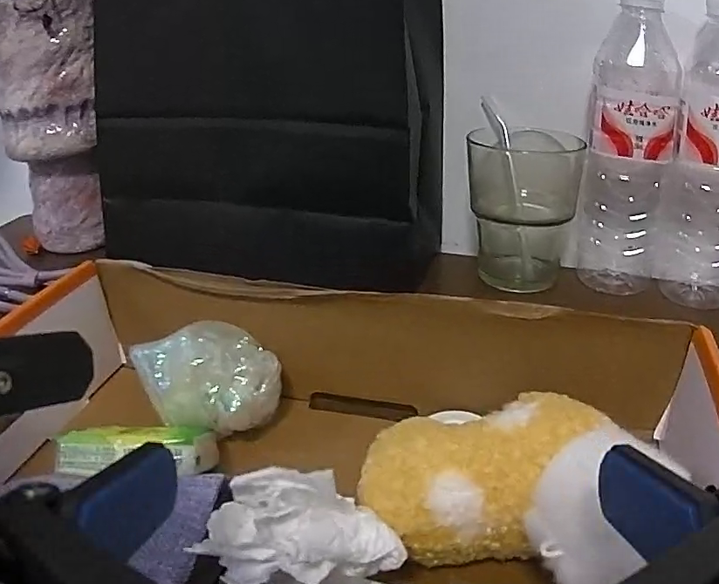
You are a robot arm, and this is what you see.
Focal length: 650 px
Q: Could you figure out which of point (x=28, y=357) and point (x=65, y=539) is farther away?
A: Point (x=28, y=357).
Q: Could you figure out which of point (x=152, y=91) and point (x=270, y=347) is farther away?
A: Point (x=152, y=91).
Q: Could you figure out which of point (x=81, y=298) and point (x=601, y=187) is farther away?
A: Point (x=601, y=187).
